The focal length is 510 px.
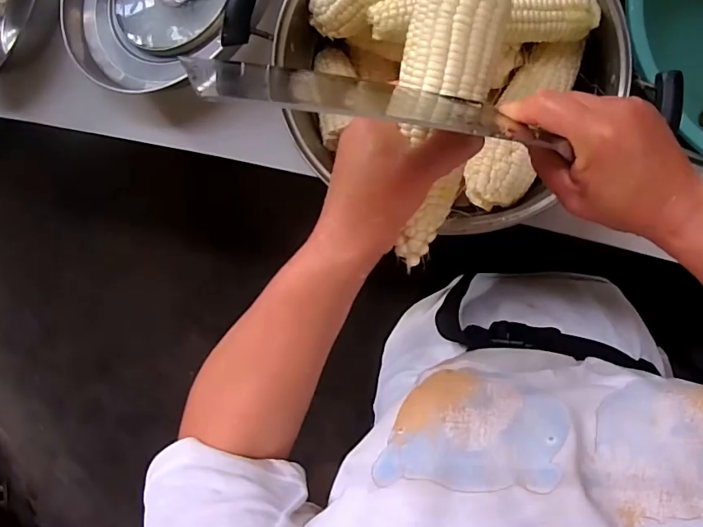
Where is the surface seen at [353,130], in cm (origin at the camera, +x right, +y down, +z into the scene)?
(0.0, -8.4, 31.2)

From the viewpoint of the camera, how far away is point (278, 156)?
58.9 cm

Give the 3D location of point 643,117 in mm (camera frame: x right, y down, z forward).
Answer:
(159, -81, 235)

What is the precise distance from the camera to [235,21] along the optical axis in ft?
1.272

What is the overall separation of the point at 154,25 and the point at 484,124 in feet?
1.538

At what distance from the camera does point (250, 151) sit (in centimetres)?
59.1

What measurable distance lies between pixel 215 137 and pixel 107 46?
200mm

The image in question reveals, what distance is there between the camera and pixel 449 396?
0.860 feet

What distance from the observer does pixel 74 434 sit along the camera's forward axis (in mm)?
1670

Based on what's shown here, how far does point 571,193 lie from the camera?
0.867ft

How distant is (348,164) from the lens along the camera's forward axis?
0.307m

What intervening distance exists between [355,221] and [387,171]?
0.115 feet

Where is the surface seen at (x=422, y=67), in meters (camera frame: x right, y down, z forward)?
(0.041, -0.120, 0.290)

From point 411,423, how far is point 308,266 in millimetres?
112

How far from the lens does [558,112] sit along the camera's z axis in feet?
0.797

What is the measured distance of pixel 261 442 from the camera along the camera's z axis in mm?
325
